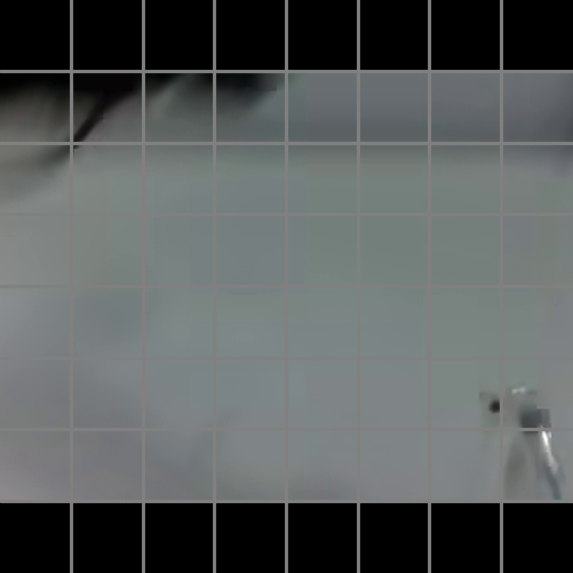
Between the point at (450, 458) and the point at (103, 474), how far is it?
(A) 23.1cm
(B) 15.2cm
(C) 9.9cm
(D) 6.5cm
B
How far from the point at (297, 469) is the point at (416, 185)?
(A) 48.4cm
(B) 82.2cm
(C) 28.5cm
C
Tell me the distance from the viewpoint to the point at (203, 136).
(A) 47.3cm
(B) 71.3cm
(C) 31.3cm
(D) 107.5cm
B
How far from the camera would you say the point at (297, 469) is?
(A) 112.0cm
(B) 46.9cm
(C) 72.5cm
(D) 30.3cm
B
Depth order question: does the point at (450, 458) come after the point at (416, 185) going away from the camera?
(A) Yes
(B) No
B
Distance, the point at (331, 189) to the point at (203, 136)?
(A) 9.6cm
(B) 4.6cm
A
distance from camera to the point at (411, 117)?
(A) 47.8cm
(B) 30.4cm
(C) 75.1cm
C
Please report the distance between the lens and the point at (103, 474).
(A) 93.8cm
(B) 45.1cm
B
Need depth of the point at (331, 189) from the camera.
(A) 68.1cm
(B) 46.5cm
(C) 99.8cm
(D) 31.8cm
A
